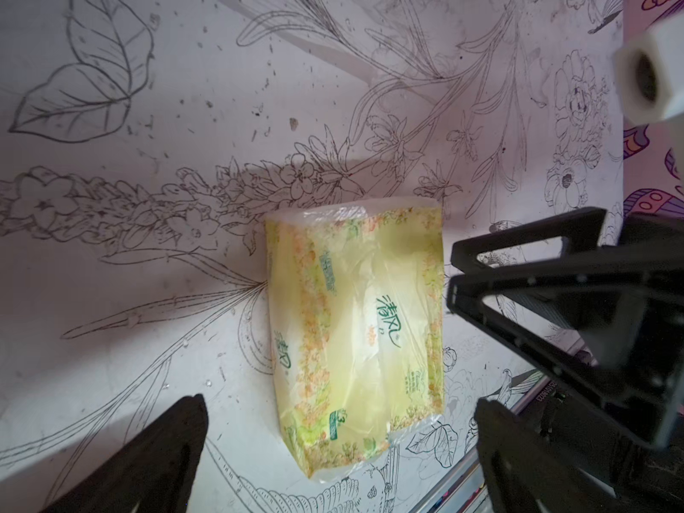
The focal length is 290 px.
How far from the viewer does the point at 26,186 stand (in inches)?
4.28

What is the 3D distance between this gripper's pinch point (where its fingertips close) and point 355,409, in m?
0.058

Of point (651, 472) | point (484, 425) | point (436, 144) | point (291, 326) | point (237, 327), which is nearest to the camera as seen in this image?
point (484, 425)

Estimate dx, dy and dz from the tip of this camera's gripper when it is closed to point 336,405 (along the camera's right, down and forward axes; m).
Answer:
(-0.003, 0.020, 0.048)

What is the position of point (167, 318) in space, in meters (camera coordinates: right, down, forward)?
(-0.082, 0.027, 0.136)

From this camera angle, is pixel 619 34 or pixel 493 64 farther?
pixel 619 34

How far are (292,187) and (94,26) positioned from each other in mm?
99

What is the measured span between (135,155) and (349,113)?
0.115 metres

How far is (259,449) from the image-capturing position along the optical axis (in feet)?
0.545

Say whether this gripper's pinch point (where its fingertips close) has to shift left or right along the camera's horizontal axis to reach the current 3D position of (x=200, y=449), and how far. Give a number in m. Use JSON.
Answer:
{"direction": "left", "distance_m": 0.047}

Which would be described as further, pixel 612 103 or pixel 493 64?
pixel 612 103

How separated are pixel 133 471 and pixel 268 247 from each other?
3.76 inches

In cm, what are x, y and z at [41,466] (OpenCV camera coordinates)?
(-12.3, 8.1, 11.9)

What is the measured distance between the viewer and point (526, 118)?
0.270 meters

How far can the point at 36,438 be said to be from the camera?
0.384ft

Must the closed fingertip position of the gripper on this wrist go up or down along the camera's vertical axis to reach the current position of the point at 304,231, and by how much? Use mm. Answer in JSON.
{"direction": "up", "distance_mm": 59}

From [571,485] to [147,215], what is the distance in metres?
0.165

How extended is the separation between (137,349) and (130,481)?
8.3 cm

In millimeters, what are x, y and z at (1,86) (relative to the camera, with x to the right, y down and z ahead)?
(-123, -58, 103)

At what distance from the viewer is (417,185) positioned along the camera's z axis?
20.9 centimetres

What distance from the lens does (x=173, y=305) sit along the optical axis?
0.450 feet

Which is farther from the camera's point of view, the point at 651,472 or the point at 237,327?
the point at 651,472

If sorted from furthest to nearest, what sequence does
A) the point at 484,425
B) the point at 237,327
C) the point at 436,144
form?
the point at 436,144
the point at 237,327
the point at 484,425

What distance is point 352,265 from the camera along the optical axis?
0.461ft

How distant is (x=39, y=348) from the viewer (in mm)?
115

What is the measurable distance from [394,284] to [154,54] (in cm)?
15.0

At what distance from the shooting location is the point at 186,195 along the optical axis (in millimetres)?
136
